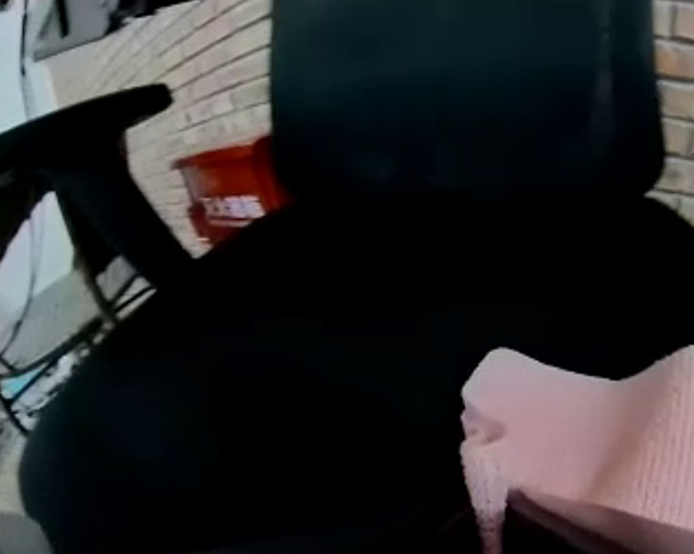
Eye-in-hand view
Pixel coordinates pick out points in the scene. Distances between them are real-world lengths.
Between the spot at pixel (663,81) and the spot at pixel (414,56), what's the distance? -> Approx. 37.7 centimetres.
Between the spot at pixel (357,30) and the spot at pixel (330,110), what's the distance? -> Approx. 10.4 centimetres.
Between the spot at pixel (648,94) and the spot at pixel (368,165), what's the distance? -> Approx. 34.2 centimetres.
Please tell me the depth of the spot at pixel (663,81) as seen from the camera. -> Approx. 32.3 centimetres.
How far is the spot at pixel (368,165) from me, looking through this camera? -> Approx. 43.0 centimetres.
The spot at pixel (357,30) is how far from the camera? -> Approx. 39.0 centimetres.
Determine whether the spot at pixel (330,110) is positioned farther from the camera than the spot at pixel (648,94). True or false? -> True.
